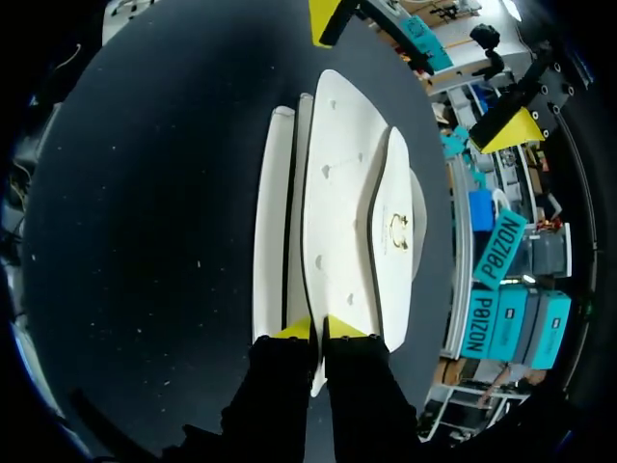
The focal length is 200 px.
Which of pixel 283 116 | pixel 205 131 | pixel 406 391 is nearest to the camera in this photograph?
pixel 205 131

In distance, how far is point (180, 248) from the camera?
10.3cm

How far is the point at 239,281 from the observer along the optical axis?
126 millimetres

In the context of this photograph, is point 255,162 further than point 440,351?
No

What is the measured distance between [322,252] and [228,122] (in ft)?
0.381

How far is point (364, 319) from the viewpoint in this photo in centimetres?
12.7

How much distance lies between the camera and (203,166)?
0.369 feet

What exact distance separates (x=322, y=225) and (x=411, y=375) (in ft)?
1.228

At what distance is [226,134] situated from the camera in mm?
121

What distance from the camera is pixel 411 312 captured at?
0.279 meters

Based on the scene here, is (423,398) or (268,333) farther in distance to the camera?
(423,398)

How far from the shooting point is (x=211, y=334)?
0.361 ft

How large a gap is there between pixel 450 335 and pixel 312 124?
1042mm

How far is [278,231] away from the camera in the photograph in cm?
14.2

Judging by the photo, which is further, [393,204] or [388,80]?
[388,80]

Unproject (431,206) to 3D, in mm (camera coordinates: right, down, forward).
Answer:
(216, -63, 348)

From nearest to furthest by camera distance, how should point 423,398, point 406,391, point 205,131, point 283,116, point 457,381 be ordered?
point 205,131 → point 283,116 → point 406,391 → point 423,398 → point 457,381

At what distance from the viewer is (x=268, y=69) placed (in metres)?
0.140

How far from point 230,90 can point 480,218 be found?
996 millimetres

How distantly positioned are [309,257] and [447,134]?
8.650 feet

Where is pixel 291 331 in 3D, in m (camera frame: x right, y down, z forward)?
(-0.013, 0.044, 0.091)

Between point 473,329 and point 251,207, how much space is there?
1.068 metres

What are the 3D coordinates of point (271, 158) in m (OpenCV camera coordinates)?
(-0.036, -0.061, 0.142)
